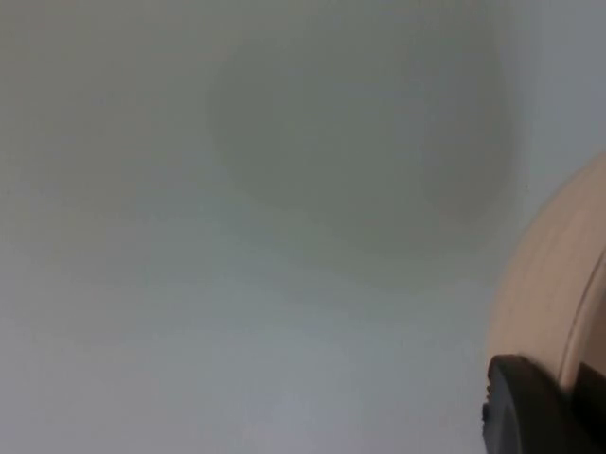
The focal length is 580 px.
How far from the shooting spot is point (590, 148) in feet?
0.96

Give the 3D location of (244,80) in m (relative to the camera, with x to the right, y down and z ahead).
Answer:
(-0.025, -0.063, 0.236)

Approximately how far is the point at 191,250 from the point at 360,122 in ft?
0.30

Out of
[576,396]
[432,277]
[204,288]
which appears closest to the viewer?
[576,396]

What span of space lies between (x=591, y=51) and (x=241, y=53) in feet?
0.58

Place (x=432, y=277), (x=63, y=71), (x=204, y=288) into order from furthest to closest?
(x=432, y=277)
(x=204, y=288)
(x=63, y=71)

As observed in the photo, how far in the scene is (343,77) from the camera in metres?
0.25

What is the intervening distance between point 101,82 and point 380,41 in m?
0.12

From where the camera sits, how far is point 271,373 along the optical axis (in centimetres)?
25.0

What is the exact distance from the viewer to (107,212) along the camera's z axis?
223 mm

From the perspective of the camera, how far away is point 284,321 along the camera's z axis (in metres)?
0.25

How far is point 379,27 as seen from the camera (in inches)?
9.94

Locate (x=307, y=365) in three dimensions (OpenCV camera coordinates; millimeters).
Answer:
(0, 56, 255)

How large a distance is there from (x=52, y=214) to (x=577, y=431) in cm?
19.1

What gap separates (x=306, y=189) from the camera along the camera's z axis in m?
0.25

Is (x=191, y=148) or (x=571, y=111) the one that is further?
(x=571, y=111)

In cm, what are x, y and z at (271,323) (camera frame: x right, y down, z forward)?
(-1.5, 3.7, 24.8)

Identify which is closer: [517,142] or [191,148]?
[191,148]

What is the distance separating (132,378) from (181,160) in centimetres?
8.9

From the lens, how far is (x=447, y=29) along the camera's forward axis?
0.862 feet

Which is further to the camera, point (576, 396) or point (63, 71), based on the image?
point (63, 71)

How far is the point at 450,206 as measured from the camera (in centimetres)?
27.1

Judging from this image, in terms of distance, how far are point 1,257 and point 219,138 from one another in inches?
3.61
